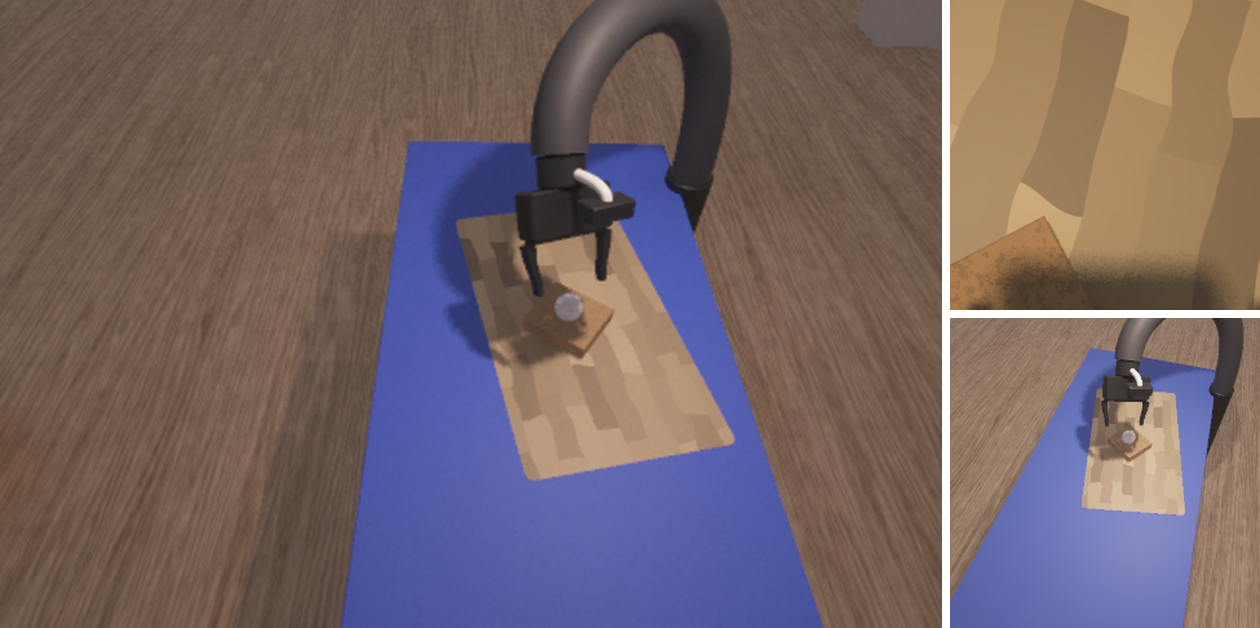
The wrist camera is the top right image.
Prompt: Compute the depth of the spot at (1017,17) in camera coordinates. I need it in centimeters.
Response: around 27.0 centimeters

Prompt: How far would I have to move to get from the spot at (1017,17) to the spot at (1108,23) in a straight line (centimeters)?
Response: around 4.9 centimeters

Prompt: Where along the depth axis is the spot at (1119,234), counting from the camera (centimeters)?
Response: around 25.0 centimeters

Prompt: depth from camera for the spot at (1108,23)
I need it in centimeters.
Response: around 27.9 centimeters

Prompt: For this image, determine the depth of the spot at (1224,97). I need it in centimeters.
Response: around 28.0 centimeters

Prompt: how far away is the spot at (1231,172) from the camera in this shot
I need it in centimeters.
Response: around 26.9 centimeters

